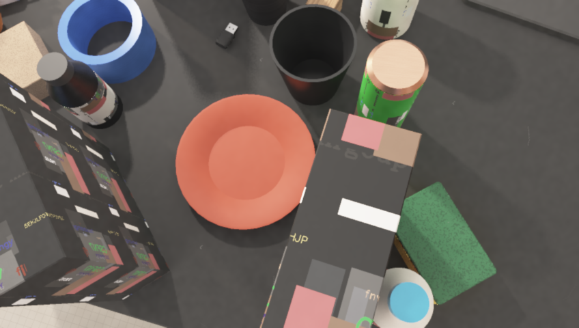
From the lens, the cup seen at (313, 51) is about 0.522m away.
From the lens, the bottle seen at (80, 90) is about 0.452m away.
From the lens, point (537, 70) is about 0.521m away.
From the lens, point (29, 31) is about 0.530m away.
